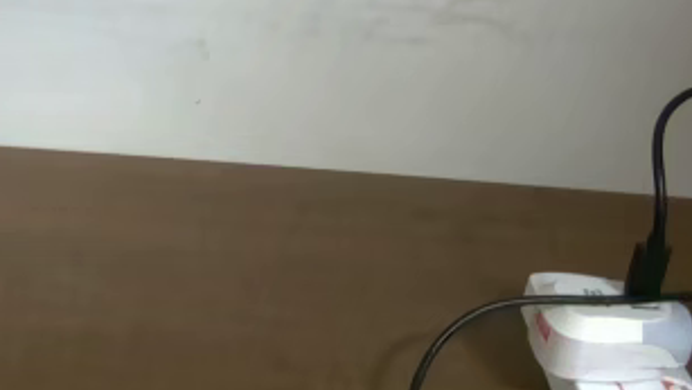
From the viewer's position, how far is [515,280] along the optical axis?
1.630 ft

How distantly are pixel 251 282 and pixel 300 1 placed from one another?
0.236 meters

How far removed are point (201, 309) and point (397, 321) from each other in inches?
4.55

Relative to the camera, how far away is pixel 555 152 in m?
0.636

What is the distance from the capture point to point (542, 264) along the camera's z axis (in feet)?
1.709

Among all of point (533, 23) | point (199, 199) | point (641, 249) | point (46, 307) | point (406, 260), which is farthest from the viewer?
point (533, 23)

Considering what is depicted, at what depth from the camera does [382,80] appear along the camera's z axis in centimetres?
60.1

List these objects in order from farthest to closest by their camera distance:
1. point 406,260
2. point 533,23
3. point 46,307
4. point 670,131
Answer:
point 670,131, point 533,23, point 406,260, point 46,307

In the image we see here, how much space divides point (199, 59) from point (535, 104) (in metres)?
0.271

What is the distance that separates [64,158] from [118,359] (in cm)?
28.1

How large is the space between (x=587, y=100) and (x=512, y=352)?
10.76 inches

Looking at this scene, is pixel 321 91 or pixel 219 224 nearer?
pixel 219 224

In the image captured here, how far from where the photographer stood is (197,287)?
44.2cm

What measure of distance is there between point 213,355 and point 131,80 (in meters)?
0.293

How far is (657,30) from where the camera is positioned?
0.599 meters

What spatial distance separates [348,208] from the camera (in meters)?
0.566

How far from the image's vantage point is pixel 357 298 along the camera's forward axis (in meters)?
0.453

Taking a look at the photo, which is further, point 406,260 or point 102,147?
point 102,147

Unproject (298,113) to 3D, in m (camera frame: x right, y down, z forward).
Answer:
(-0.041, -0.066, 0.609)

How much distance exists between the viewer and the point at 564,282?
396 mm

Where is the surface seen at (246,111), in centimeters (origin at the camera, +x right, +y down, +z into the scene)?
(-8.4, -6.9, 60.7)

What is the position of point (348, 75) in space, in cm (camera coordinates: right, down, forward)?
(-0.1, -9.4, 59.9)

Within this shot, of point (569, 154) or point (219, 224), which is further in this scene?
point (569, 154)
